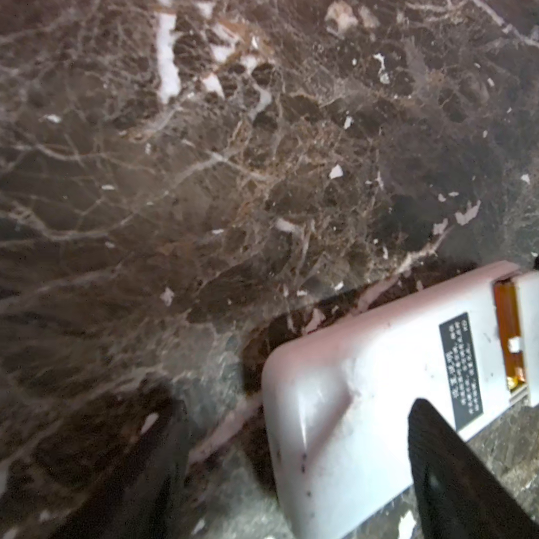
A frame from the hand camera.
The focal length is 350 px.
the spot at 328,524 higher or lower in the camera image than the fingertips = lower
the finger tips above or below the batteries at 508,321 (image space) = below
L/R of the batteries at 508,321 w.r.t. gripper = right
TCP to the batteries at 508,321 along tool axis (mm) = 47
